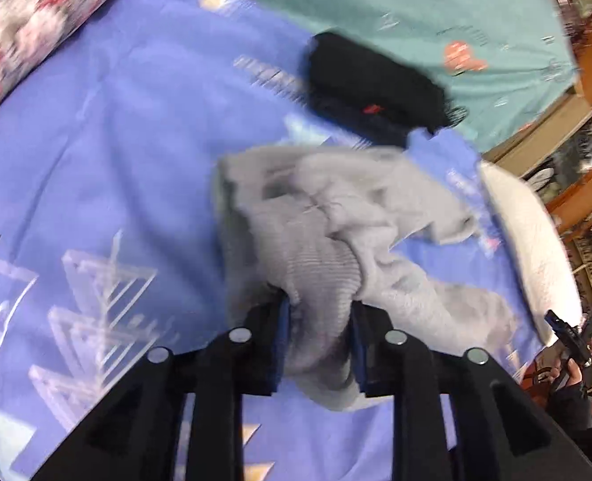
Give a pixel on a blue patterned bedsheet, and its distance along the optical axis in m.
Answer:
(94, 146), 0.208 m

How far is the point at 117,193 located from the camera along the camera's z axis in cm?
21.2

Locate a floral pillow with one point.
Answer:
(28, 8)

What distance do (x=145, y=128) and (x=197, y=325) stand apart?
0.21m

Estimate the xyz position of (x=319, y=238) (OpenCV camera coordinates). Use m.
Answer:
(0.010, -0.001, 0.121)

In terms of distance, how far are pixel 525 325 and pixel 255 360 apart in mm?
870

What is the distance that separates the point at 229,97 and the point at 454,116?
790 millimetres

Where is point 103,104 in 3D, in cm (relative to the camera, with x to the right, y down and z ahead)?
(-22.2, -14.5, 22.3)

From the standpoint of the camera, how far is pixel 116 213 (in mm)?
205

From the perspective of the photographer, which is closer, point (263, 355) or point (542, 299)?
point (263, 355)

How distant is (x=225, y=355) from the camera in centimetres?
7.0

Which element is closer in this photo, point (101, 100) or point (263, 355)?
point (263, 355)

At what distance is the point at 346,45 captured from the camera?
402 millimetres

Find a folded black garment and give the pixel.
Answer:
(374, 83)

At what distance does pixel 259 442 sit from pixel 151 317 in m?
0.13

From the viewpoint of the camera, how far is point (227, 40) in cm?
35.2

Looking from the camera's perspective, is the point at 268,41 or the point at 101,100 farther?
the point at 268,41

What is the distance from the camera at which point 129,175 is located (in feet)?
0.74

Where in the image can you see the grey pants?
[329,217]

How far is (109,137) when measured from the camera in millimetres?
220

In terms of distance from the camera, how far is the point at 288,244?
120 mm
